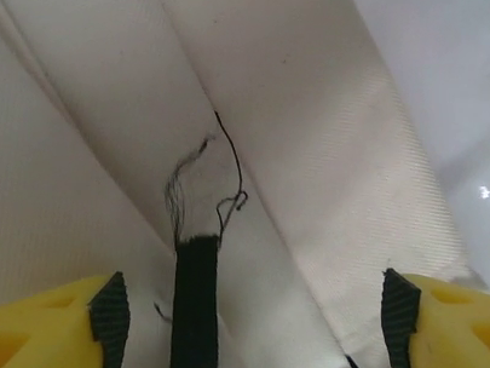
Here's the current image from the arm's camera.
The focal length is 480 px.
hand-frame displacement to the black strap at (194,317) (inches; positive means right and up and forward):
-0.5, -0.6, 0.3
